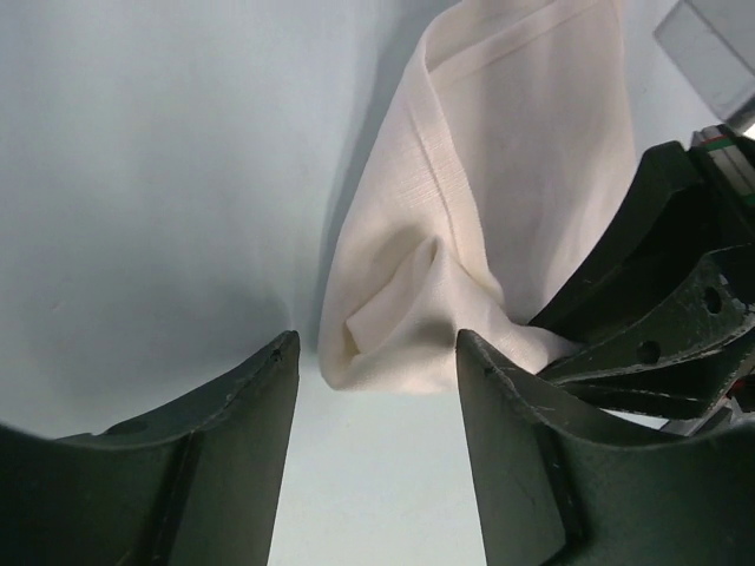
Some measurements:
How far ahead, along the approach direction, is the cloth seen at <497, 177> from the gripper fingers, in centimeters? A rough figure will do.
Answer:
8 centimeters
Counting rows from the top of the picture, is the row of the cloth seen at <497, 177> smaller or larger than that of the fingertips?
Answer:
smaller
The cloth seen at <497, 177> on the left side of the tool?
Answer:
nope
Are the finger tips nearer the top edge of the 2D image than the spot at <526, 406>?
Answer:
yep
